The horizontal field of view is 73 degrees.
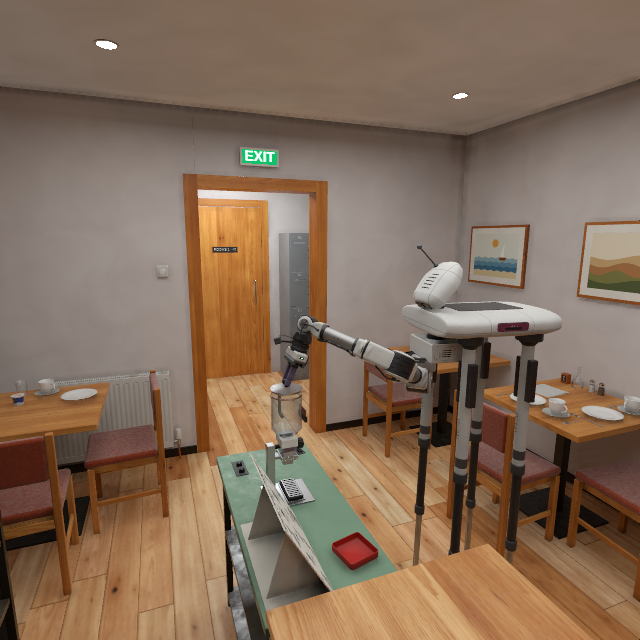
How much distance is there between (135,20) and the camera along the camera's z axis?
187.1 centimetres

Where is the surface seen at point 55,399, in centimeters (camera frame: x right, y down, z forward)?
(-164.3, 49.4, 267.8)

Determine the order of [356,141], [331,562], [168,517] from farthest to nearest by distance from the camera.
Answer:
[356,141] > [168,517] > [331,562]

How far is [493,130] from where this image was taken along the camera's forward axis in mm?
3625

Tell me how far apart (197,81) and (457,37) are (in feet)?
4.930

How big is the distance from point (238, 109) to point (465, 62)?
1.629 metres

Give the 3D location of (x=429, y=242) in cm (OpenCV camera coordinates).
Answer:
(101.4, -71.8, 399.4)

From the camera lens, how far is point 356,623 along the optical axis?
1.048 metres

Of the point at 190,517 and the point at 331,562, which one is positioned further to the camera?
the point at 190,517

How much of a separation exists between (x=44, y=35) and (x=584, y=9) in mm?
2384

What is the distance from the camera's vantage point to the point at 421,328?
1.751 m

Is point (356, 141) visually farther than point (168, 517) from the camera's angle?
Yes

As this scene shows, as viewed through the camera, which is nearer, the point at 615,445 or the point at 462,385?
the point at 462,385

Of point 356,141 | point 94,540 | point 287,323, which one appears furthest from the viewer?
point 287,323

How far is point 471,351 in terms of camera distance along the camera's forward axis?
1.624m

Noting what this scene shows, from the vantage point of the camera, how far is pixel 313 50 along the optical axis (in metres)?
2.163

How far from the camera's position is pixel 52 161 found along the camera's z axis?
2856 mm

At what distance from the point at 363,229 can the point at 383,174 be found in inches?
19.64

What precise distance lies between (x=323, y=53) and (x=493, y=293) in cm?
242.4

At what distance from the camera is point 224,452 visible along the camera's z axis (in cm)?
355.6

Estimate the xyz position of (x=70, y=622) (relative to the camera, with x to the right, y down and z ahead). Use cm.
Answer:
(-114.6, 139.0, 198.1)

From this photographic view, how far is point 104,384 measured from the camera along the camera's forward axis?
9.693 feet

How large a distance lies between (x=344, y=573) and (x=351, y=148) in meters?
3.161
